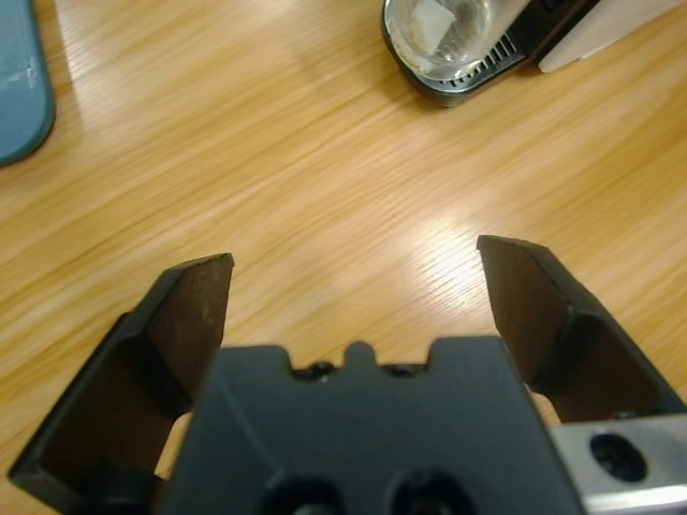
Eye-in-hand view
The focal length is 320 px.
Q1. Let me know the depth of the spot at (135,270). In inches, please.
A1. 8.1 inches

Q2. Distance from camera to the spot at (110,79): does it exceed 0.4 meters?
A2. no

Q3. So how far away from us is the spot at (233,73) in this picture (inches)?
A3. 8.4 inches

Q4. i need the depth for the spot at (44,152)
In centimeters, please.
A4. 19.9 centimeters

